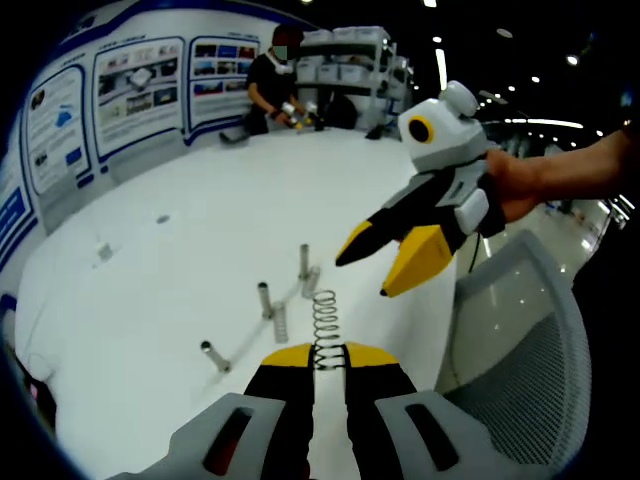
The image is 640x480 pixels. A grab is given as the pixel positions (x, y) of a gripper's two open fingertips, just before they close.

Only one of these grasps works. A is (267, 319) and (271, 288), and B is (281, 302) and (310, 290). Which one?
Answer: A

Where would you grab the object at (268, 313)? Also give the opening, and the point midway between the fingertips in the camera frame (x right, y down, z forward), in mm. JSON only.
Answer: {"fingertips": [[247, 291], [285, 316]], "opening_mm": 58, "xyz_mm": [-67, 68, 231]}

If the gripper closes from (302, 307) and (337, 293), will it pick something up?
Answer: No

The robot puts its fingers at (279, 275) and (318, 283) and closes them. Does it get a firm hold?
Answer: No

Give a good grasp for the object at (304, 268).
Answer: [[292, 271], [317, 260]]

